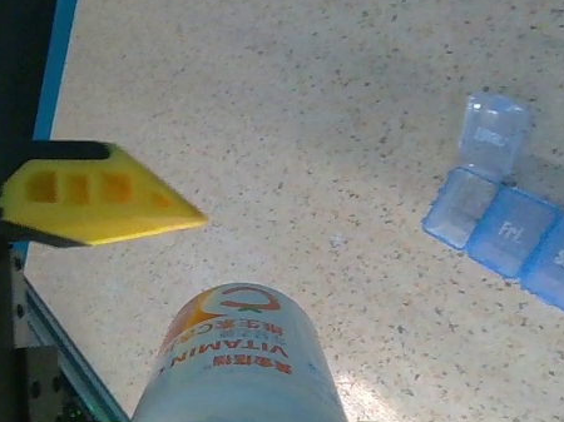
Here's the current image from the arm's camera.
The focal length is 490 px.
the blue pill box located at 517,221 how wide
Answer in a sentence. The estimated width of the blue pill box located at 517,221 is 1.1 inches.
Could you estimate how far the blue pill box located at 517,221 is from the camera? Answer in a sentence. Relative to the camera, the blue pill box located at 517,221 sits at a depth of 9.1 inches.
